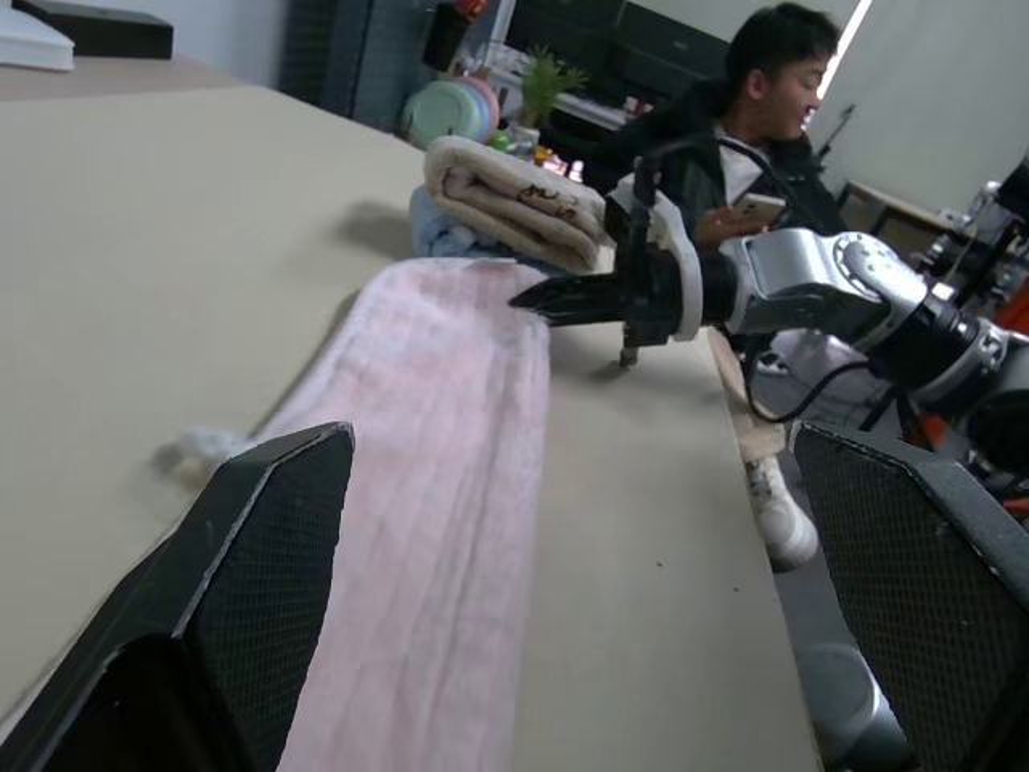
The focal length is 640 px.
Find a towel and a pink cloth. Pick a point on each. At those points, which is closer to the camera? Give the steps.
Towel: at (534, 209), depth ≈ 47.1 cm
Pink cloth: at (434, 369), depth ≈ 33.6 cm
Comparison: 33.6 < 47.1
Closer to the camera: pink cloth
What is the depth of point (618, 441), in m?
0.35
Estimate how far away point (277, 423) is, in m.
0.25
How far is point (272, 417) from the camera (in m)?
0.27
